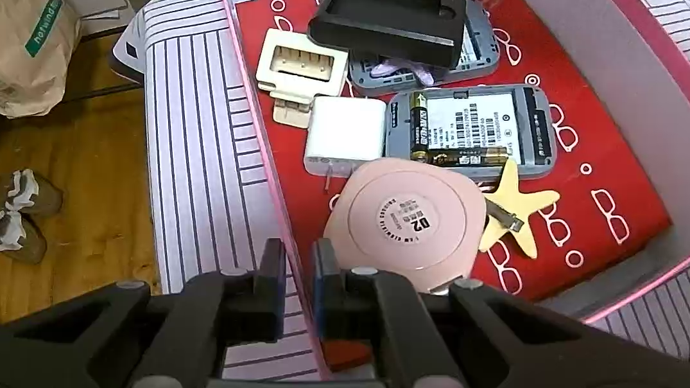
### Which thirds line could the paper bag @ (x=11, y=37) reach without crossing the centre of the frame: right or left?
left

### From the viewpoint of someone looking out from the camera, is the yellow star clip on their left or right?
right

### If a spotlight sweeping sideways lit the white charger first and then the yellow star clip, which way was it moving, right or left?
right

### If the paper bag @ (x=11, y=37) were nudged toward the picture's centre line, which way would it travel, left or right?
right

